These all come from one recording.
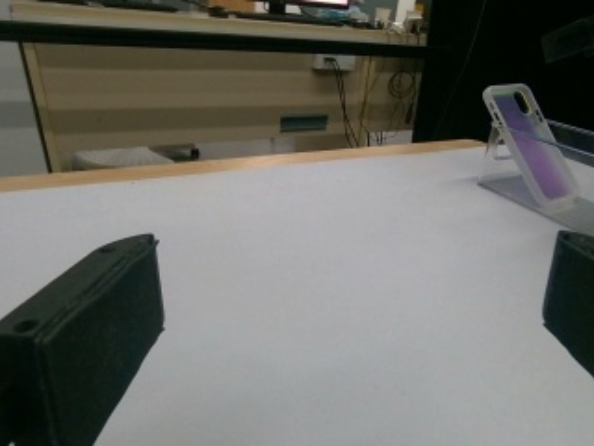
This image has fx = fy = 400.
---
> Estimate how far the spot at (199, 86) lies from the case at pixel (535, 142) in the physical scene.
1212 millimetres
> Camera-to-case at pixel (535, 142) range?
418 millimetres
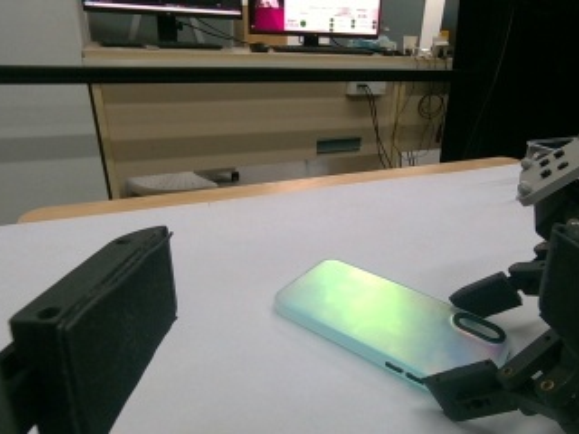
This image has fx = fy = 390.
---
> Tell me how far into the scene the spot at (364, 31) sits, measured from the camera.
1814 millimetres
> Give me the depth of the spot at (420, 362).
220 millimetres
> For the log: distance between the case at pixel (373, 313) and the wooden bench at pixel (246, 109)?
1332 millimetres
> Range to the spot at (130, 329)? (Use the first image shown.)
81 millimetres
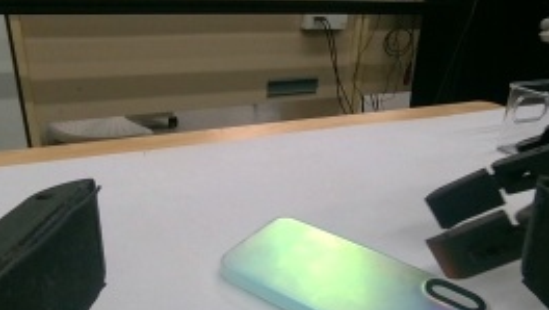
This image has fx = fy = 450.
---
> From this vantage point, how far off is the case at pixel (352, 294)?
253 millimetres
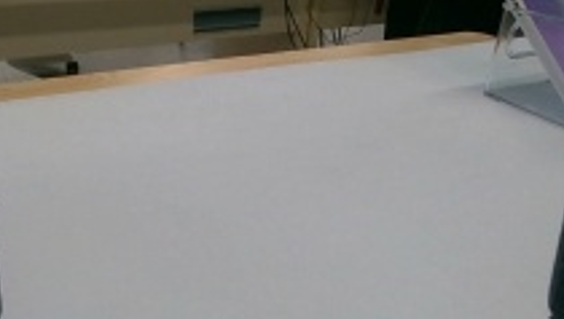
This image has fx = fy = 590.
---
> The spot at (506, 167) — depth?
380 millimetres
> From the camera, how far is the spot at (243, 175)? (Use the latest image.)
339 millimetres
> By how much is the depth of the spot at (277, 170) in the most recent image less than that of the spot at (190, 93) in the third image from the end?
1049 millimetres
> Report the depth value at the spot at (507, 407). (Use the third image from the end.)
175 millimetres
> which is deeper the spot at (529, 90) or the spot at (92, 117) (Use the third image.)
the spot at (92, 117)
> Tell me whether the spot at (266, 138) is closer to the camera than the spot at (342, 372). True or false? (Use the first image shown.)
false
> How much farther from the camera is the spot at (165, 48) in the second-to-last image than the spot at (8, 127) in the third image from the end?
229 millimetres
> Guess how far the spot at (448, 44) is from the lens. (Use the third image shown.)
1519 millimetres
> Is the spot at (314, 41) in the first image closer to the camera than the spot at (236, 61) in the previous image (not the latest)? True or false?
true
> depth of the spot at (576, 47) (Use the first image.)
328 millimetres
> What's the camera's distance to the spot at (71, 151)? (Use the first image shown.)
1336 millimetres
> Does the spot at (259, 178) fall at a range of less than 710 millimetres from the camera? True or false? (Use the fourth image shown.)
true
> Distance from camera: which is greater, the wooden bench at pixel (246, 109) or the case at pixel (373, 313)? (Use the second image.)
the wooden bench
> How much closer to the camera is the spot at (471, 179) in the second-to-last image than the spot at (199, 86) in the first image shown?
1128 millimetres
